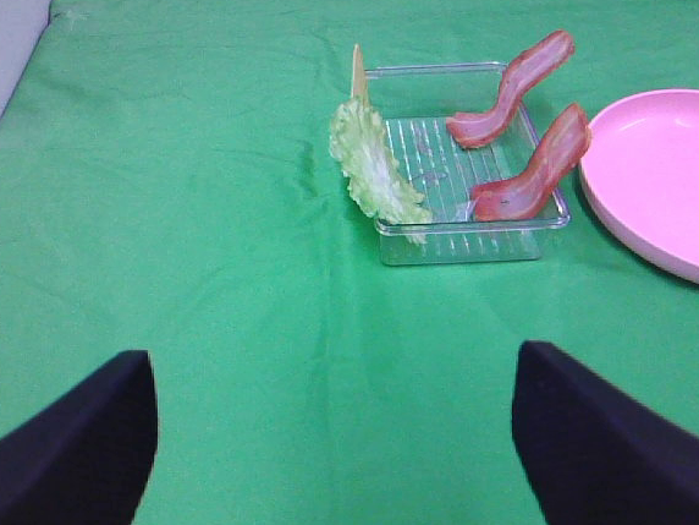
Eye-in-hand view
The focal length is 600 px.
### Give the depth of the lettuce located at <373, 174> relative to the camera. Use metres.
0.428 metres

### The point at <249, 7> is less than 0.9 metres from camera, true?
Yes

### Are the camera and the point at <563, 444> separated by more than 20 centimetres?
No

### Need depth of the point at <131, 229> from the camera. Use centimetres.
47.2 centimetres

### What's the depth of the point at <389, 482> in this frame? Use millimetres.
355 millimetres

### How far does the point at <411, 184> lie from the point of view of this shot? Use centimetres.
50.4 centimetres

